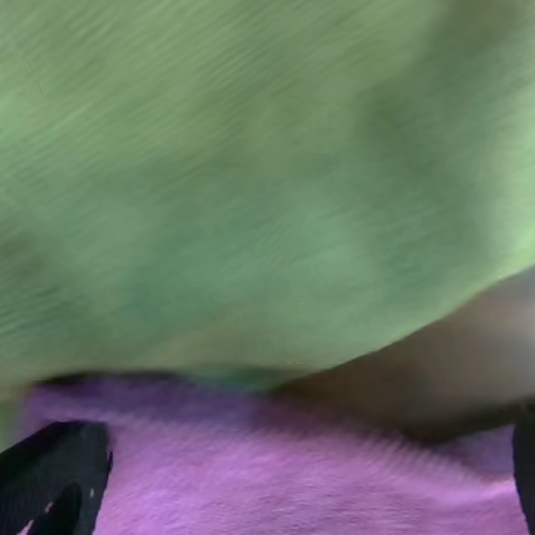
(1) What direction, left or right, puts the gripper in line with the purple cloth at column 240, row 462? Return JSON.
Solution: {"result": "left"}
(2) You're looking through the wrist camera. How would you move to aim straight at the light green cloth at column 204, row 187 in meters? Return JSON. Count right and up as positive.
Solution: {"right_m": -0.016, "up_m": 0.050}
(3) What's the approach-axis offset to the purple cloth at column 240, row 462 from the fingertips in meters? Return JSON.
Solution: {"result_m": 0.015}
